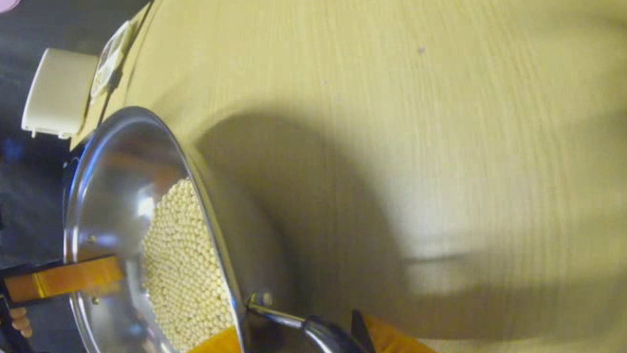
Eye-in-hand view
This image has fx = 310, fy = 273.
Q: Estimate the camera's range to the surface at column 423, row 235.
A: 5.8 inches
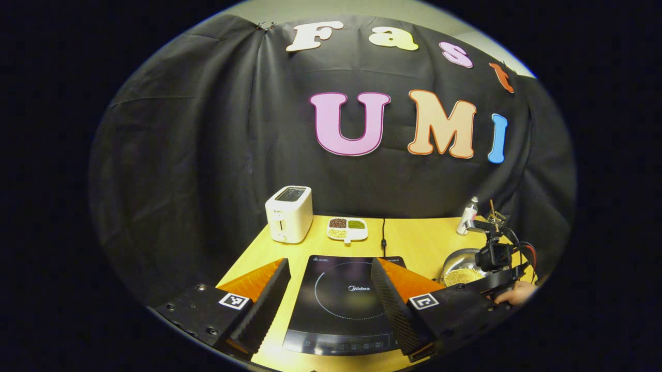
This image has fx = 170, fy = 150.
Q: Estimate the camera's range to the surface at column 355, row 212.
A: 29.2 inches
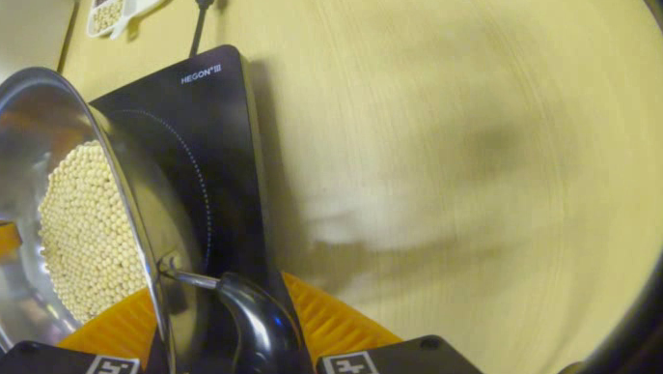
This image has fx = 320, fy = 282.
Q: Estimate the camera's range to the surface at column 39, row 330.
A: 6.4 inches
